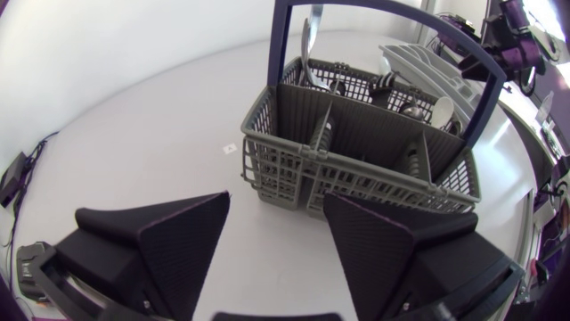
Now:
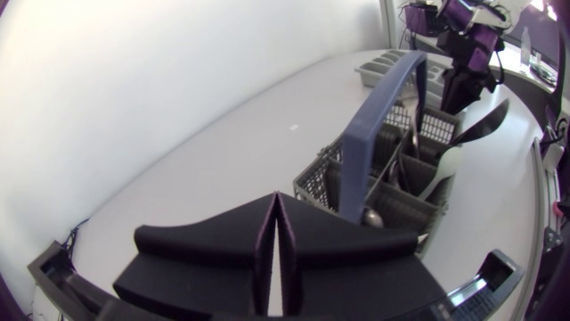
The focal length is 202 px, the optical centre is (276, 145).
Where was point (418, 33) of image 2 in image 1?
[446, 45]
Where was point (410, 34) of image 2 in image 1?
[438, 43]
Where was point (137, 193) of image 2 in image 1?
[113, 108]
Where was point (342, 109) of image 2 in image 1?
hidden
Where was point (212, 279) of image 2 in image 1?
on the gripper
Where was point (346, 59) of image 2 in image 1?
[370, 37]
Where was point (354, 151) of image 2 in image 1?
moved
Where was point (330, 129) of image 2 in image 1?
hidden
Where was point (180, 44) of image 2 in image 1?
out of view
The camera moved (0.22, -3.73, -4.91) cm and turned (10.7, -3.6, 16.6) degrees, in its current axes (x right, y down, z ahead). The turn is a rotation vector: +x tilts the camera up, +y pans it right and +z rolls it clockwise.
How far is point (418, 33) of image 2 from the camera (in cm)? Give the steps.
In image 1: (446, 45)
Lens distortion: too large to triangulate
Depth by eye ~ 97.2 cm
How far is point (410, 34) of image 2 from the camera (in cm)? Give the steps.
In image 1: (438, 43)
Lens distortion: too large to triangulate
Depth by eye ~ 107.1 cm
